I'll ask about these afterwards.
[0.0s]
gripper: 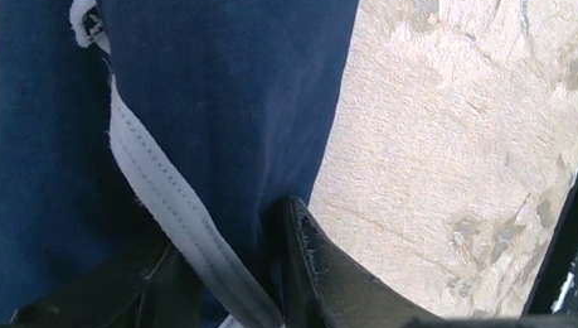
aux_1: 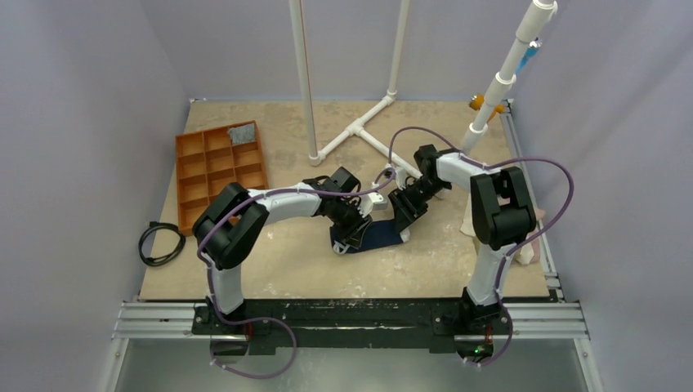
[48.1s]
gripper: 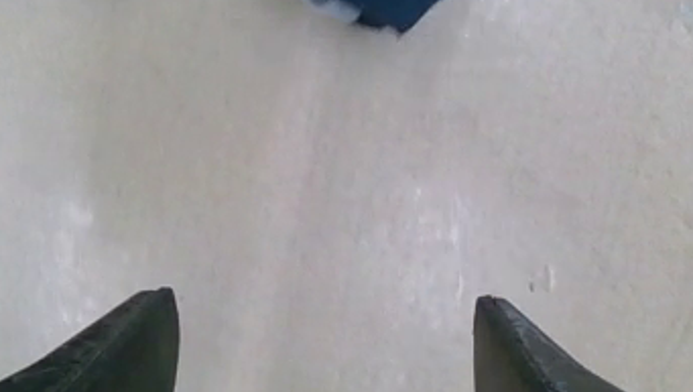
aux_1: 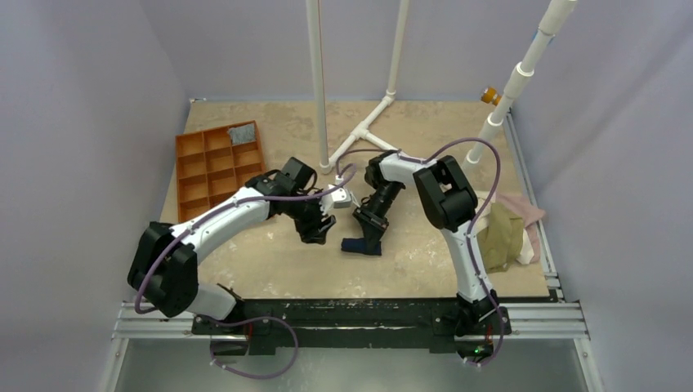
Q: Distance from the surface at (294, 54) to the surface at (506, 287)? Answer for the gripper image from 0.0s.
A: ~0.160 m.
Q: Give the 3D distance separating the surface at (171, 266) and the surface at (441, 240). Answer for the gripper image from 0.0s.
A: ~0.131 m.
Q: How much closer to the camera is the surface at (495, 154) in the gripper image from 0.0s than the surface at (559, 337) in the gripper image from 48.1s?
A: 0.055 m.
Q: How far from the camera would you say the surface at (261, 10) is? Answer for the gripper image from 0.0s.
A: ~0.109 m.
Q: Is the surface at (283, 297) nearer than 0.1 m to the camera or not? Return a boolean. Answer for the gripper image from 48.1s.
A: False
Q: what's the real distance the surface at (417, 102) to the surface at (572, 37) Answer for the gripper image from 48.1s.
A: ~0.046 m.
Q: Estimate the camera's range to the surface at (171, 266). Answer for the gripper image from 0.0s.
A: ~0.097 m.
